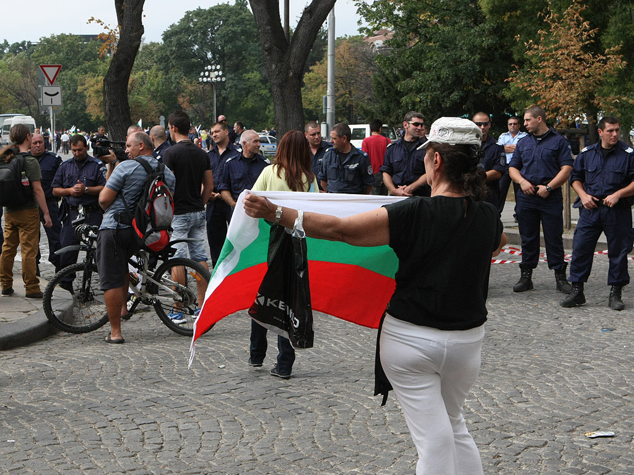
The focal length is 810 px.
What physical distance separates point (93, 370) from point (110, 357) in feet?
1.48

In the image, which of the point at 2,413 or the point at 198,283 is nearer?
the point at 2,413

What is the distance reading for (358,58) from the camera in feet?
241

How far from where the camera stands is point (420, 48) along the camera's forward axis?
34531 mm

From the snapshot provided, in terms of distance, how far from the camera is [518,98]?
93.3 feet

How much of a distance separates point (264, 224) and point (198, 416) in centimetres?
154

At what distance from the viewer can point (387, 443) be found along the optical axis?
183 inches

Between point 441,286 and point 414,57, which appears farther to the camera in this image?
point 414,57

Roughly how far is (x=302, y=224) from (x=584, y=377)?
368 cm

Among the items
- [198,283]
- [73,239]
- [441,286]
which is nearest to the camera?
[441,286]

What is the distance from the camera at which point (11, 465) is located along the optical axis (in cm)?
435

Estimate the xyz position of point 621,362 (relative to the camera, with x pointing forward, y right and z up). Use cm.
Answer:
(641, 242, -100)

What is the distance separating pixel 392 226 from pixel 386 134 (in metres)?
39.7

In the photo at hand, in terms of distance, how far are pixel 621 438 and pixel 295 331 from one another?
92.6 inches

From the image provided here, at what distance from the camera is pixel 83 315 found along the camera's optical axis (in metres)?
7.95

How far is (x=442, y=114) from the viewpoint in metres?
35.6

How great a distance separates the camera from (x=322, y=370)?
247 inches

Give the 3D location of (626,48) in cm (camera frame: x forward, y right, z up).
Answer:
(2242, 862, 526)

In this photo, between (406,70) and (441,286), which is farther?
(406,70)

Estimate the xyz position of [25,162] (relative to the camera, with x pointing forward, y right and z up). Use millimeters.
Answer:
(9023, -3260, 842)

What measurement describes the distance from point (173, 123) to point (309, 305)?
592cm

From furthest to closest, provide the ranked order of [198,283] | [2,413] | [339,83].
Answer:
[339,83], [198,283], [2,413]

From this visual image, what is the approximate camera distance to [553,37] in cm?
1825
